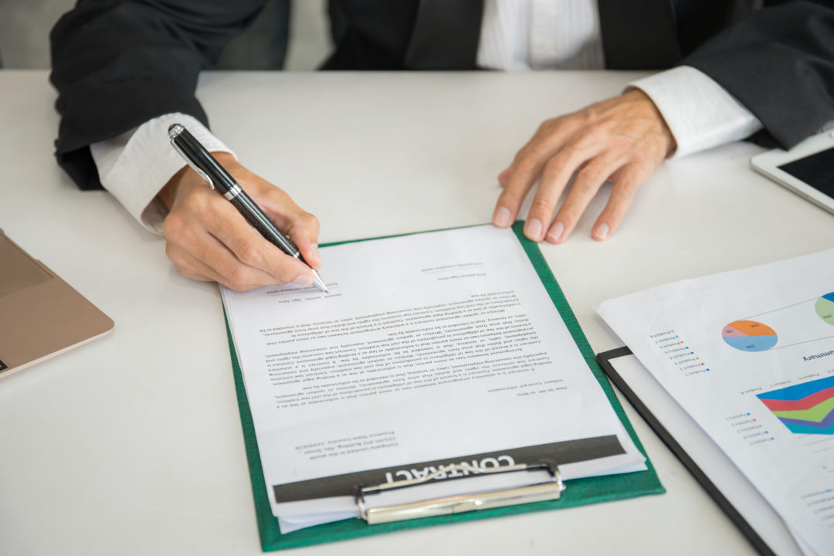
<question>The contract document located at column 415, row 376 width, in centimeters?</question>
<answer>20.4 centimeters</answer>
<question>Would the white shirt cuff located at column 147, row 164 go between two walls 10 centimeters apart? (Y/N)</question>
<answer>Y</answer>
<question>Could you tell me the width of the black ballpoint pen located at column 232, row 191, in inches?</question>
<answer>0.4 inches</answer>
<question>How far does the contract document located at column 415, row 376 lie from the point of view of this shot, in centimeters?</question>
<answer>52.4 centimeters</answer>
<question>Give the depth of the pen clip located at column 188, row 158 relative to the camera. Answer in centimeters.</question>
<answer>55.4 centimeters</answer>
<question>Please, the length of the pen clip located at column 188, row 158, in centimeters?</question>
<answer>4.2 centimeters</answer>
